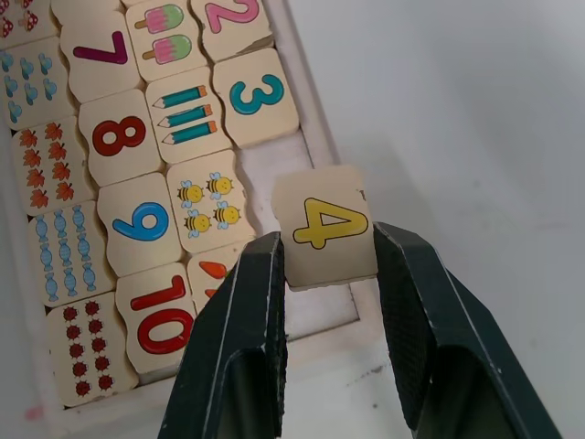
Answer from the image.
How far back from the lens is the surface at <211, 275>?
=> ~13.3cm
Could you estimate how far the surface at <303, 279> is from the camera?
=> ~9.5cm
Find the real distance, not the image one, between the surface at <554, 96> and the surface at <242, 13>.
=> ~13.2cm
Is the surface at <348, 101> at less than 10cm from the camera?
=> no
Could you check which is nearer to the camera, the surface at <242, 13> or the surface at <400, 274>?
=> the surface at <400, 274>
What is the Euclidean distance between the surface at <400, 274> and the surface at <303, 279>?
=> ~2.7cm
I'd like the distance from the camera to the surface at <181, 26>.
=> ~14.6cm
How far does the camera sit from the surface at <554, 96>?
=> ~14.4cm
